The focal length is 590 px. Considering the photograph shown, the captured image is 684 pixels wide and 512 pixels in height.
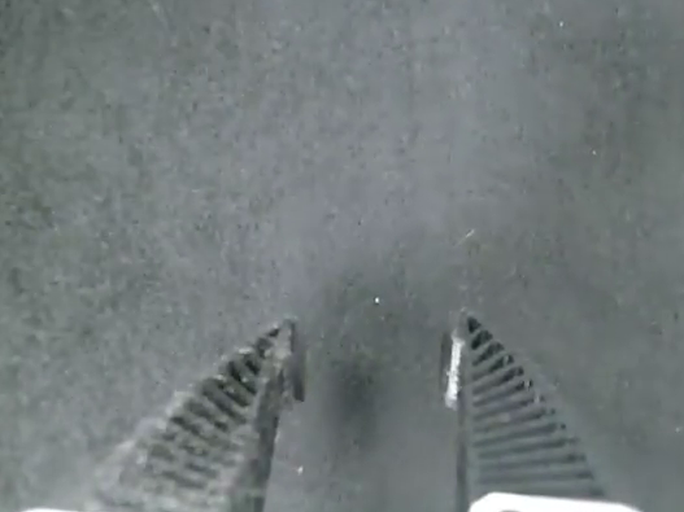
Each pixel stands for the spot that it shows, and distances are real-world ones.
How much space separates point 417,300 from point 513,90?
59 millimetres

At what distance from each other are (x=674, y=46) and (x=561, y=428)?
116mm

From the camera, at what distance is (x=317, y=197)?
0.474 ft

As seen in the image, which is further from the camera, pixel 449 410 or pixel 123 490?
pixel 449 410

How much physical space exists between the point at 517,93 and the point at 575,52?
0.062 ft

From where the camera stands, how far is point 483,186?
15.0 centimetres

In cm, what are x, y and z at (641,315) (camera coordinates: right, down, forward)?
(8.1, 1.6, 15.8)

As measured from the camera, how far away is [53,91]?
5.35 inches

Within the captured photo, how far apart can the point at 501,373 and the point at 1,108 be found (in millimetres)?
122

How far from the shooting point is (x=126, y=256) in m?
0.138

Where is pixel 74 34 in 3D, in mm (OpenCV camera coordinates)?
(-61, -51, 137)

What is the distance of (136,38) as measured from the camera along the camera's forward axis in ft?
0.454

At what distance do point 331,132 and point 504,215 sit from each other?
4.9 cm

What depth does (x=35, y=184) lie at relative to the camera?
135mm

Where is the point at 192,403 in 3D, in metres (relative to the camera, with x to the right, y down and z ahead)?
(-0.025, 0.025, 0.100)

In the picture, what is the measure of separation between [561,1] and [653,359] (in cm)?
9.8

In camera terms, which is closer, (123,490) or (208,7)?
(123,490)

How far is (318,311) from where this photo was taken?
0.145m

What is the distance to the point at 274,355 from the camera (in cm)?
11.4

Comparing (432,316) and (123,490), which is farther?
(432,316)

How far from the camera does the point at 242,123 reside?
5.59 inches
